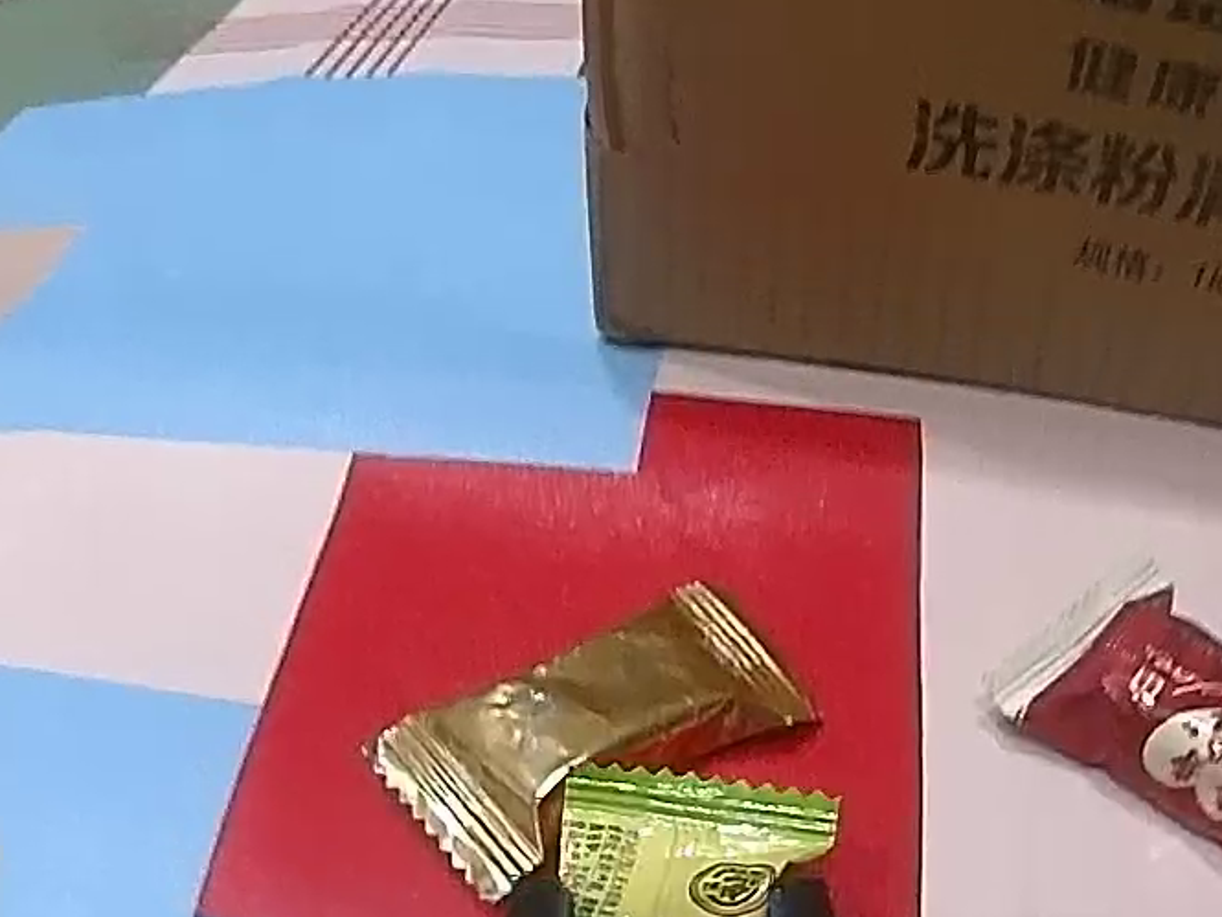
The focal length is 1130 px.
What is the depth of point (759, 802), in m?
0.125
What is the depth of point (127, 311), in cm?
22.1
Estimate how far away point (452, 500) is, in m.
0.186
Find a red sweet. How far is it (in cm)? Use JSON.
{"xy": [1123, 690], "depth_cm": 14.7}
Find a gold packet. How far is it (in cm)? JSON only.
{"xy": [675, 680], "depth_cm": 15.6}
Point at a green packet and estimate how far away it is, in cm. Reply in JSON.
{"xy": [664, 855], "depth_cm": 12.1}
